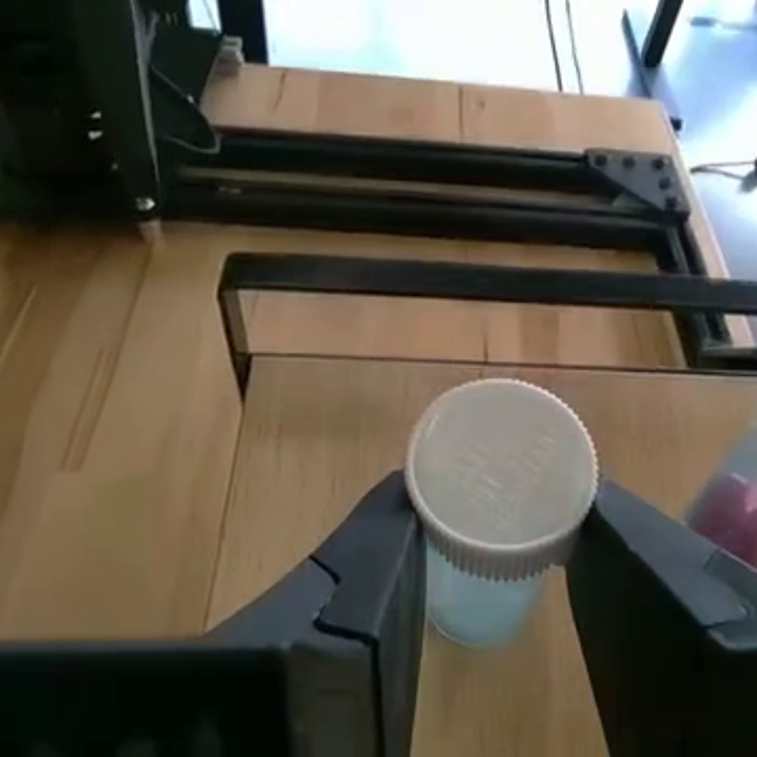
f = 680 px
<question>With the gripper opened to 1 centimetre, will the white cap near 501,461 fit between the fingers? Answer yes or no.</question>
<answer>No.</answer>
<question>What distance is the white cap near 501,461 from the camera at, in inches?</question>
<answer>3.6</answer>
